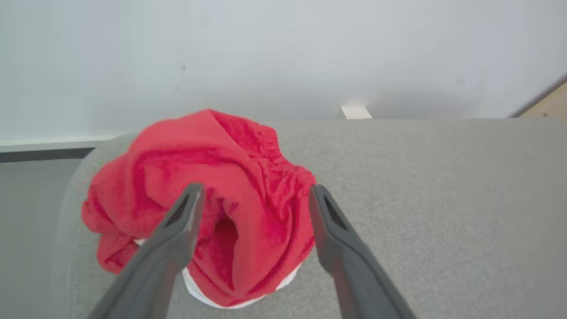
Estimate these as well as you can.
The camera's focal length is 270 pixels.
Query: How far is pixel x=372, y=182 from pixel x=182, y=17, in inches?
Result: about 14 inches
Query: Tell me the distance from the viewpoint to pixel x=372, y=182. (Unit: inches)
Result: about 12 inches
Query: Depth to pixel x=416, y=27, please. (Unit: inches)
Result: about 20 inches
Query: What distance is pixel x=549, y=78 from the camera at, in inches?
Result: about 28 inches
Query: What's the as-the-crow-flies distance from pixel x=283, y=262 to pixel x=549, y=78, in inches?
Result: about 36 inches
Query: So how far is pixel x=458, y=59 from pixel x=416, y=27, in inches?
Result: about 6 inches
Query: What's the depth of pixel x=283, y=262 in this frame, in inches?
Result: about 6 inches
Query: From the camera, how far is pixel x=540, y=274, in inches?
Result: about 11 inches
